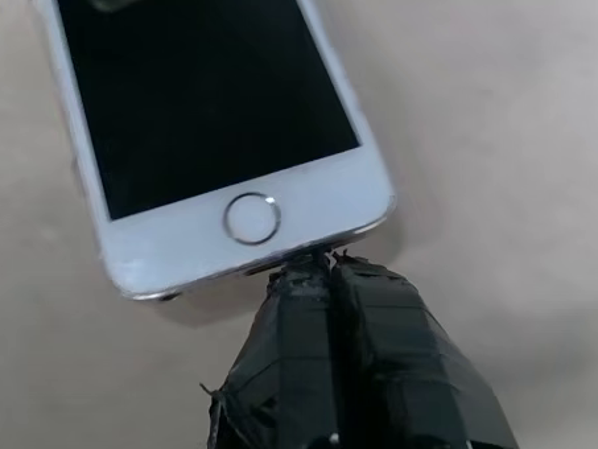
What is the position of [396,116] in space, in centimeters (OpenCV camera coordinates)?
(2.2, -2.4, 12.0)

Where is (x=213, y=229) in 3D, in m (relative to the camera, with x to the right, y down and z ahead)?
(-0.016, 0.001, 0.099)

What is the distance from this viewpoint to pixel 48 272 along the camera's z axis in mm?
106

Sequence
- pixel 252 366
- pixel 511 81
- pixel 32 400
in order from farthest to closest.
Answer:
pixel 511 81, pixel 32 400, pixel 252 366

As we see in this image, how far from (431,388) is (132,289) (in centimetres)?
5.8

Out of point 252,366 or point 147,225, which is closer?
point 252,366

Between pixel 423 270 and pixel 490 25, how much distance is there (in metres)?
0.065

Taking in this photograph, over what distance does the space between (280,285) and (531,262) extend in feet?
0.205

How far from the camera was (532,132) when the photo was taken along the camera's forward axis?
0.404 ft

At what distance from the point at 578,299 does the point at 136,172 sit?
0.096 m

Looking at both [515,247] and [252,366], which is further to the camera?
[515,247]

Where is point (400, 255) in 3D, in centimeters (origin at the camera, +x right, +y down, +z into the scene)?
(2.2, 0.7, 11.2)

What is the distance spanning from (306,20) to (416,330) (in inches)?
2.97

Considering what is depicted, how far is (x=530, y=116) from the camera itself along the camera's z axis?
124 mm

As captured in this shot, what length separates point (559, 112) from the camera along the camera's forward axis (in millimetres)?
126

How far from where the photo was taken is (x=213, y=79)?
108 mm

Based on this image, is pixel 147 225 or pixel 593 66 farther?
pixel 593 66

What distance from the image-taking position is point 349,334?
0.235ft

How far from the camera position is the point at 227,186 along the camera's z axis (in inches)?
3.98

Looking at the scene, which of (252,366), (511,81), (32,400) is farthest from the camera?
(511,81)

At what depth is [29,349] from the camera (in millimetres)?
101

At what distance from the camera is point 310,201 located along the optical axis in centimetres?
10.2
